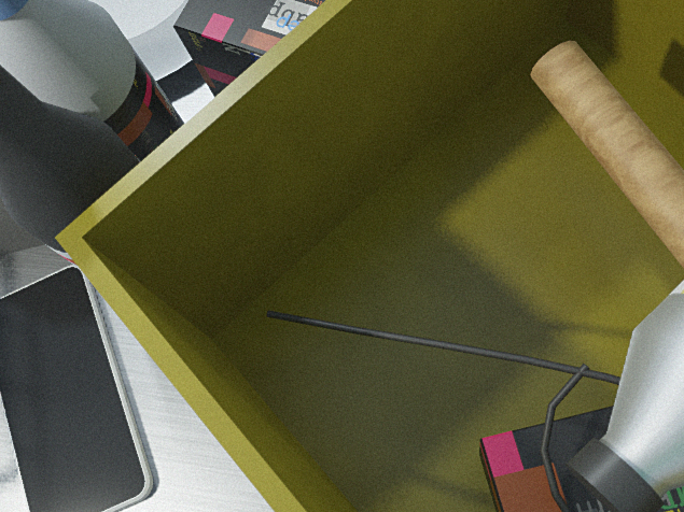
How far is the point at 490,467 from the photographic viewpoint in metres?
0.349

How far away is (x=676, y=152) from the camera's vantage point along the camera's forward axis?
459 mm

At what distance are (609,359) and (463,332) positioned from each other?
2.92 inches

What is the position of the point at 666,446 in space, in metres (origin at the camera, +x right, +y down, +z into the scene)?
(0.104, 0.061, 0.268)

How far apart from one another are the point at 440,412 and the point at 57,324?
230 mm

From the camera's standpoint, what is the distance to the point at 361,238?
470 millimetres

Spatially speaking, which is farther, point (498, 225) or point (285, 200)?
point (498, 225)

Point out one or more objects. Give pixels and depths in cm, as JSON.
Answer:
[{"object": "phone", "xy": [65, 402], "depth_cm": 45.9}]

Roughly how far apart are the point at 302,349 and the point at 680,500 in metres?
0.203

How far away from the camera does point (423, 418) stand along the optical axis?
43.1cm

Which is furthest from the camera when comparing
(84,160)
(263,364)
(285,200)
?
(263,364)

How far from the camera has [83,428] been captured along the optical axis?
452 millimetres

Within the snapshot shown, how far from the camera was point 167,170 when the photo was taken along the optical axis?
31.8 cm

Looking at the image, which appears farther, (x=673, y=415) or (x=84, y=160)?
(x=84, y=160)

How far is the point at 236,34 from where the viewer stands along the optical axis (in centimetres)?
43.9

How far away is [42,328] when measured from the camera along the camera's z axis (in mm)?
477

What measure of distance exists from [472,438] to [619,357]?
0.283ft

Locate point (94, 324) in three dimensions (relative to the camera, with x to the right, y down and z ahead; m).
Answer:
(-0.147, 0.040, 0.473)
